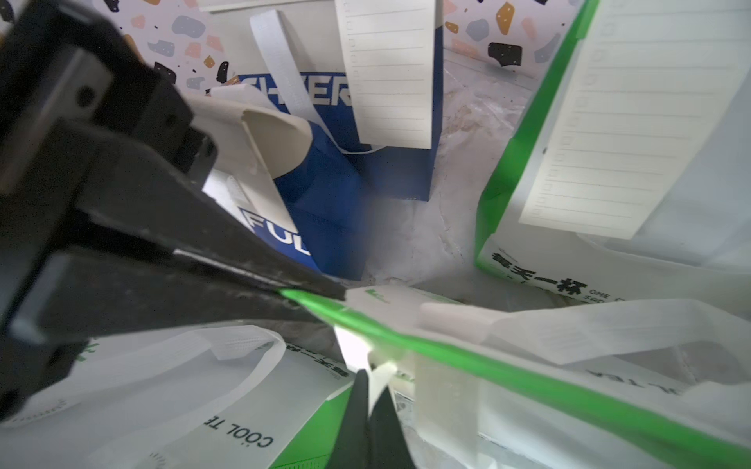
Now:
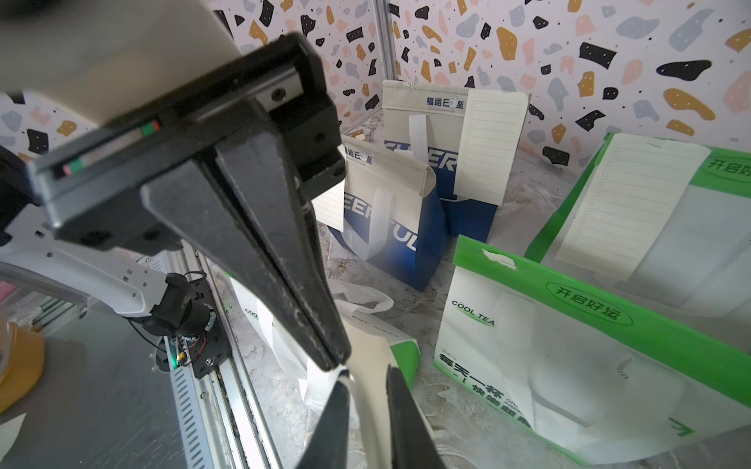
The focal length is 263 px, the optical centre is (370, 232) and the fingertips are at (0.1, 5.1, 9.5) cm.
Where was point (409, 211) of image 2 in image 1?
[266, 197]
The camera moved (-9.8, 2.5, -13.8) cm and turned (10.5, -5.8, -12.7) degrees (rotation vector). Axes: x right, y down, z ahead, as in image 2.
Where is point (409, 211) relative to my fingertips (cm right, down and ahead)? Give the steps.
Same point in image 1: (266, 197)
Lens distortion: small
Without the rotation = (266, 197) rotated by (-10.5, 5.8, 12.7) degrees = (301, 227)
Disparity in x = 301 - 409 = -108 px
Pixels from centre = 301 - 370 = -69 px
Depth = (focal length × move right - pixels from centre × move ahead) / disparity = (263 × (-9.8) - (-69) × (-13.8)) / (-108) = (-2577.4 - 952.2) / (-108) = -3529.6 / (-108) = 32.7 cm
Right of the camera = (x - centre x) × depth / focal length = (409 - 370) × 32.7 / 263 = 4.8 cm
Down from the camera = (y - centre y) × depth / focal length = (211 - 232) × 32.7 / 263 = -2.6 cm
Offset = (right, down, depth) - fingertips = (4.8, -2.6, 32.7) - (0.1, 5.1, 9.5) = (4.7, -7.7, 23.2) cm
Between the fingers? no
